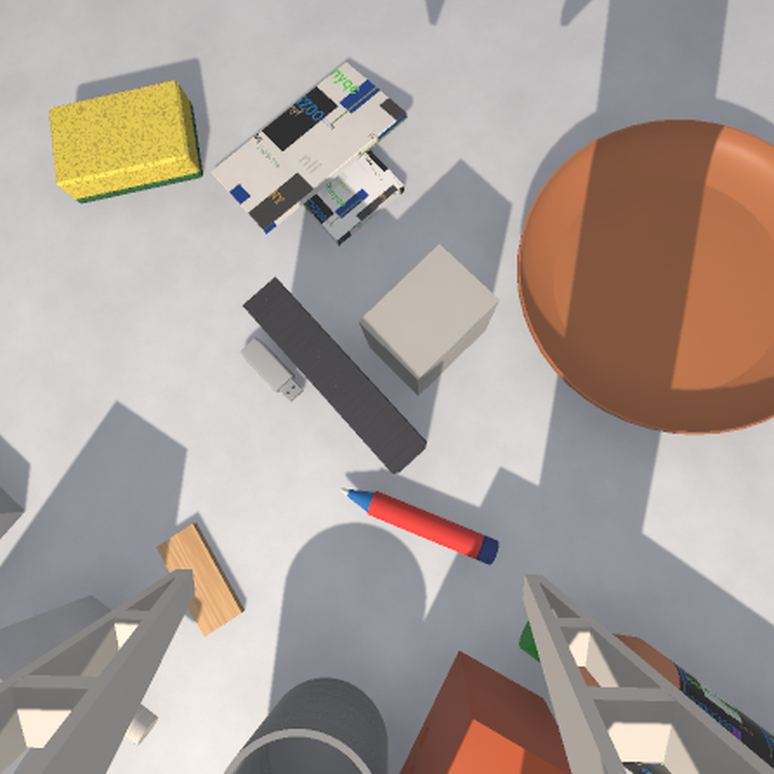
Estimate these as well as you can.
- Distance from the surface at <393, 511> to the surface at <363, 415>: 3.6 inches
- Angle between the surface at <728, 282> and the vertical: 90°
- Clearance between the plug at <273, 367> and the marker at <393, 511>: 2.8 inches
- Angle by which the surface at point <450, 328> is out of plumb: 89°
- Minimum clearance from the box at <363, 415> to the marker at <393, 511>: 0.7 inches
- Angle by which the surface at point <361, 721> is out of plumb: 3°
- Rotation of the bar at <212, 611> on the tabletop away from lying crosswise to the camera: 57°
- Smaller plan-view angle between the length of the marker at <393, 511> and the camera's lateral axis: 22°
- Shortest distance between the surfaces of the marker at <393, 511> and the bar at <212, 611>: 3.9 inches
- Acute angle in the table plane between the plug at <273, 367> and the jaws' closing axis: 45°
